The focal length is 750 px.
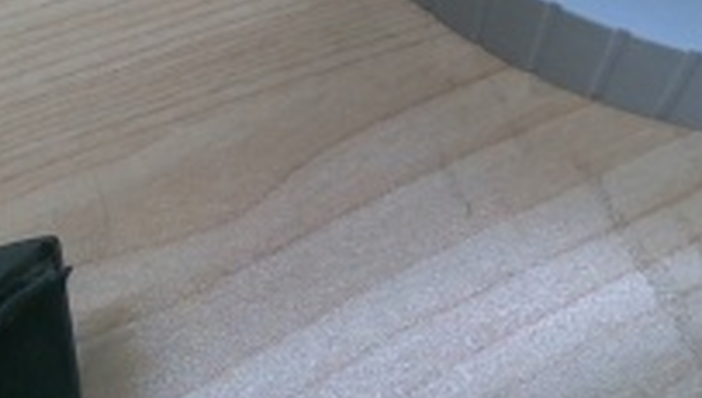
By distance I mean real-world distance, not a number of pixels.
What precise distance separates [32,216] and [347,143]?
0.06 metres

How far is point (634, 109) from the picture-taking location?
5.74 inches

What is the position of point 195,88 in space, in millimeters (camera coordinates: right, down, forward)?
(-31, -22, 151)

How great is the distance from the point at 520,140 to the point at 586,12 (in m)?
0.03

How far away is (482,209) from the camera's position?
138mm

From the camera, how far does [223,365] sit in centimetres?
12.5

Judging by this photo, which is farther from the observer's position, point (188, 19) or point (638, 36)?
point (188, 19)

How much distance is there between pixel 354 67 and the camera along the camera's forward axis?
0.503 ft

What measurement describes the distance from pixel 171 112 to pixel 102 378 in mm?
53

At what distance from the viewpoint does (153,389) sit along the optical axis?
0.12 metres

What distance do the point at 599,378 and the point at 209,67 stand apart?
9.5 cm

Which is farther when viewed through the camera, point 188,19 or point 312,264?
point 188,19

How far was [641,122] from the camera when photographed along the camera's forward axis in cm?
14.7

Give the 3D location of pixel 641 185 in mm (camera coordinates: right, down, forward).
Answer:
(55, -3, 140)

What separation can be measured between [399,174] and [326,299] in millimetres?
28

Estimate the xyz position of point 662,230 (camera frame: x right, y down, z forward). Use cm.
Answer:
(5.7, 0.6, 13.6)

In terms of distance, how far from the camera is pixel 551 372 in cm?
12.4

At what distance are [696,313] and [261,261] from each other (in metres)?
0.08

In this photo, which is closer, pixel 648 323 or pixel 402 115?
pixel 648 323

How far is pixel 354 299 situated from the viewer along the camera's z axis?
13.0 centimetres

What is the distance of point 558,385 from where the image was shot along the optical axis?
0.12 meters
